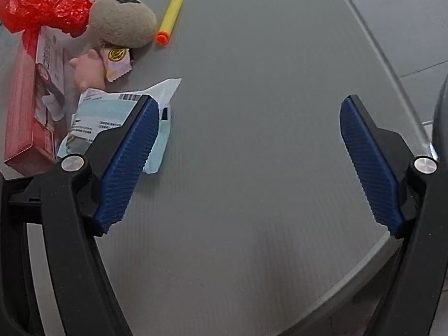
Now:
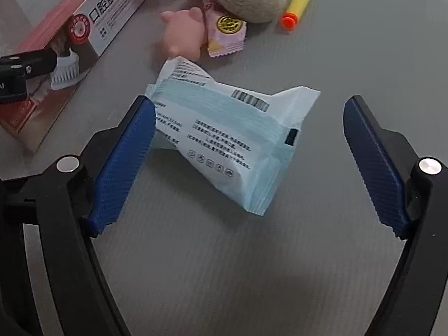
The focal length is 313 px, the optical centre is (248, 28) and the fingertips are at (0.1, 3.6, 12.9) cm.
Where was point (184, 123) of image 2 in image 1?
[94, 126]
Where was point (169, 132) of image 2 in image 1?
[87, 137]
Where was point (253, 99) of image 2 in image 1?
[137, 96]
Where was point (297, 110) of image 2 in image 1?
[166, 95]
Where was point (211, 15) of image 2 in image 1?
[104, 52]
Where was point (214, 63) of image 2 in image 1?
[115, 85]
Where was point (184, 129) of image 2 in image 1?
[94, 130]
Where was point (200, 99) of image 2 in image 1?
[101, 108]
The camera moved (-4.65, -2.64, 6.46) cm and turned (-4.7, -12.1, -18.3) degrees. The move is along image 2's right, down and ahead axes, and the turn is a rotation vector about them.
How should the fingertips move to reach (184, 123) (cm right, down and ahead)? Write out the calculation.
Match in image 1: (94, 126)
Lens distortion: noticeable, but triangulation still works here
Corrected for the turn = (94, 126) rotated by (4.7, 12.1, 18.3) degrees = (154, 54)
Parallax in y = 54 − 123 = -69 px
Pixels from centre = 54 − 28 = 26 px
Depth = (focal length × move down − pixels from centre × move ahead) ÷ parallax = (313 × (-2.64) − 26 × 6.46) ÷ (-69) = (-826.32 − 167.96) ÷ (-69) = -994.28 ÷ (-69) = 14.4 cm
Right of the camera ≈ -3.1 cm
Down from the camera ≈ 4.6 cm
Offset = (right, down, depth) − fingertips = (-3.1, 4.6, 14.4) − (0.1, 3.6, 12.9) = (-3.2, 1.0, 1.5) cm
Would closing now pinch that exact spot? maybe
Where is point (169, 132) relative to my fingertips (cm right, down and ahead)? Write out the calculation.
Match in image 1: (87, 137)
Lens distortion: noticeable, but triangulation still works here
Corrected for the turn = (87, 137) rotated by (4.7, 12.1, 18.3) degrees = (146, 61)
Parallax in y = 61 − 132 = -71 px
Pixels from centre = 61 − 28 = 33 px
Depth = (focal length × move down − pixels from centre × move ahead) ÷ parallax = (313 × (-2.64) − 33 × 6.46) ÷ (-71) = (-826.32 − 213.18) ÷ (-71) = -1039.5 ÷ (-71) = 14.6 cm
Right of the camera ≈ -3.9 cm
Down from the camera ≈ 5.2 cm
Offset = (right, down, depth) − fingertips = (-3.9, 5.2, 14.6) − (0.1, 3.6, 12.9) = (-4.0, 1.6, 1.7) cm
Would closing now pinch that exact spot? no
